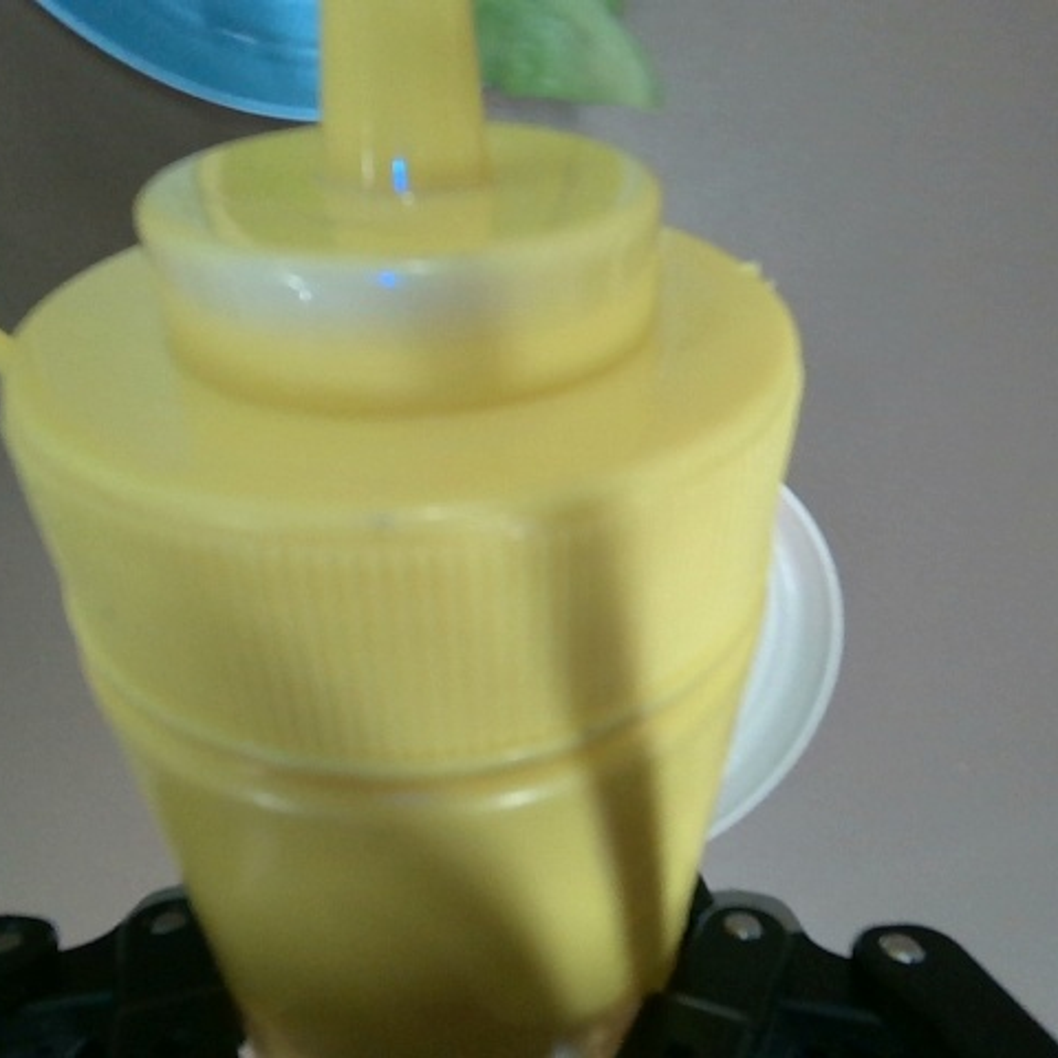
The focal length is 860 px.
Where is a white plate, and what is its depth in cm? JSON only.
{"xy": [792, 677], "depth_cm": 34.4}
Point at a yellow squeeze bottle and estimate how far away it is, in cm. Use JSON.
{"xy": [400, 457], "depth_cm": 8.5}
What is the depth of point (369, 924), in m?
0.079
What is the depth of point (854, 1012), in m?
0.103
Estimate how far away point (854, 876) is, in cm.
42.4
